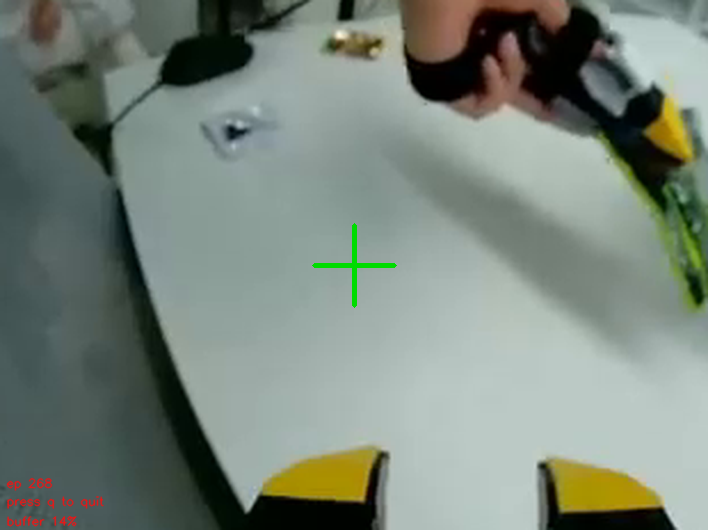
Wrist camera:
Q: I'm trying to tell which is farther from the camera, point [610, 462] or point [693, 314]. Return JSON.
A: {"estimate": "point [693, 314]"}
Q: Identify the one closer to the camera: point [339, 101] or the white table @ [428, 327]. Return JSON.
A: {"estimate": "white table @ [428, 327]"}
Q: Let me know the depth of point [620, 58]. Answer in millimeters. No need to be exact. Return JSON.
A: {"estimate_mm": 217}
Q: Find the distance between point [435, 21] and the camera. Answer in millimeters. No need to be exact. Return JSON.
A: {"estimate_mm": 200}
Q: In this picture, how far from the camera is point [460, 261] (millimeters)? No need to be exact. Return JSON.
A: {"estimate_mm": 296}
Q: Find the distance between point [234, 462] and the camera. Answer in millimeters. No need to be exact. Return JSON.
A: {"estimate_mm": 207}
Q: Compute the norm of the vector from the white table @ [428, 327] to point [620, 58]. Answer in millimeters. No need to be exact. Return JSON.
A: {"estimate_mm": 185}
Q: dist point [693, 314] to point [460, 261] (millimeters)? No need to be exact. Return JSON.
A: {"estimate_mm": 169}
